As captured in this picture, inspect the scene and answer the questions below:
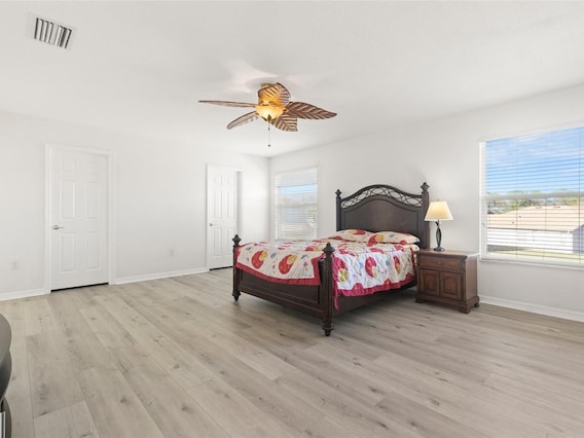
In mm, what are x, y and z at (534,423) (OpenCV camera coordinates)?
(1297, 1092, 1580)

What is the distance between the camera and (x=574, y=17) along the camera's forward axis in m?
2.07

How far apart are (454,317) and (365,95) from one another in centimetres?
267

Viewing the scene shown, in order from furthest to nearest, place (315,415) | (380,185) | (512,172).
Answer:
(380,185), (512,172), (315,415)

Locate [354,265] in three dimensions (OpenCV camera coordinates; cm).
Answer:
(66, 49, 318)

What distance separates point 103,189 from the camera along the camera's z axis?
16.4ft

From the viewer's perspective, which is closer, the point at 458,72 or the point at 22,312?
the point at 458,72

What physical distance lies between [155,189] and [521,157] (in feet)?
18.0

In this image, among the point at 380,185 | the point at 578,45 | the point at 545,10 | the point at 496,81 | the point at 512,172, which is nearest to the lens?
the point at 545,10

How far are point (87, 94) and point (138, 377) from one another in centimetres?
309

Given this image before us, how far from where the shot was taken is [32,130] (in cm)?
438

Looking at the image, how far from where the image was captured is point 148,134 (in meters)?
5.17

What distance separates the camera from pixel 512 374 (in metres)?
2.06

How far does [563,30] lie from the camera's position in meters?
2.20

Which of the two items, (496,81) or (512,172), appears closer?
(496,81)

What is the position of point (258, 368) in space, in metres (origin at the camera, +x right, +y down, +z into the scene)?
(-0.24, 1.10, 2.24)

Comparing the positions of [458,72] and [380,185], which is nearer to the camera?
[458,72]

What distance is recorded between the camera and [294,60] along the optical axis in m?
2.66

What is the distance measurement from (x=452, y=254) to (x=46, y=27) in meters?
4.29

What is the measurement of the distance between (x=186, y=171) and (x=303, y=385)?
4767mm

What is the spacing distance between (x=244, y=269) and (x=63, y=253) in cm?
287

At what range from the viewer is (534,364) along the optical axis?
7.21 feet

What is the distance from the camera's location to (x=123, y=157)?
16.7 feet
